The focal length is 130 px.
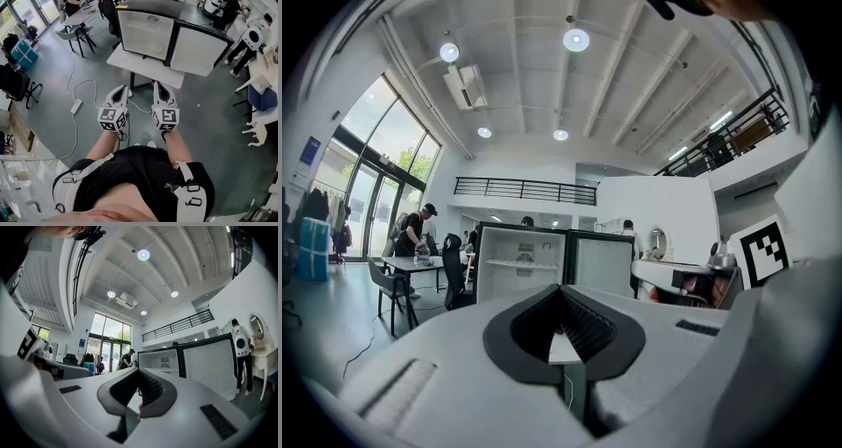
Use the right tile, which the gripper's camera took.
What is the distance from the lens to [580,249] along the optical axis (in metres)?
0.556

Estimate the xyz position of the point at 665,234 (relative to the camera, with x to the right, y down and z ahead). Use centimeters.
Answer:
(168.6, 21.0, 181.0)

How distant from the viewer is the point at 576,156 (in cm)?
499.3

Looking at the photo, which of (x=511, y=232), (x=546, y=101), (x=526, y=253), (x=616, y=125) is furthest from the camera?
(x=616, y=125)

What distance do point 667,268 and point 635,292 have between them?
0.652 meters

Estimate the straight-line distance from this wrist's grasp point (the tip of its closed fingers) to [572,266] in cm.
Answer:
43.7

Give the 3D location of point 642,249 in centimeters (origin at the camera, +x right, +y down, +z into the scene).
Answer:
(153.0, 52.4, 222.7)

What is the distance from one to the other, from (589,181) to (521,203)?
9.271ft

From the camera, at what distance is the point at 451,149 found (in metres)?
3.662

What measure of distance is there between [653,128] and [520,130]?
206.49 inches

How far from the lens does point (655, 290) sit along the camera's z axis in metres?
0.157

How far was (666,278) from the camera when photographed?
4.96 inches

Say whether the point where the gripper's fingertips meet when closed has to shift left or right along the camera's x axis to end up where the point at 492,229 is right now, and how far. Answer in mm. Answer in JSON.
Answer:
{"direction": "left", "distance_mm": 315}

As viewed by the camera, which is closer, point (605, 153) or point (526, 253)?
point (526, 253)

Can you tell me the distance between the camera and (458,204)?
4.256 meters

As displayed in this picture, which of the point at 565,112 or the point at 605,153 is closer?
the point at 565,112

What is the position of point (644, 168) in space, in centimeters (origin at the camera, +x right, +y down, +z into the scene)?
(376.6, -243.1, 516.7)

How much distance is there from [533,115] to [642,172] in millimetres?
5022

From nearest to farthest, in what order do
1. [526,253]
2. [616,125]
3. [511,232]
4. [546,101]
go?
[511,232] < [526,253] < [546,101] < [616,125]

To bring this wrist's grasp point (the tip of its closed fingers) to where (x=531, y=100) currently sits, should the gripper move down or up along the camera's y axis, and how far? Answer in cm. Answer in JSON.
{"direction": "up", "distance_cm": 402.8}

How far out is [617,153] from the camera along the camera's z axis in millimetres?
5156

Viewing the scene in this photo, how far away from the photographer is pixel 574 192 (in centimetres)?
489.8

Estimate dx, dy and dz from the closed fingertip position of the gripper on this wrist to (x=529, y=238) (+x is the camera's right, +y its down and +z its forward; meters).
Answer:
(-0.191, 0.048, 0.645)

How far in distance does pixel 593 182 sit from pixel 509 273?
16.857 feet

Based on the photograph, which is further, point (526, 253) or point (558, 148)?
point (558, 148)

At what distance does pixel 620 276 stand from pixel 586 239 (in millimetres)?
272

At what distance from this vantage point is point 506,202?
4543 mm
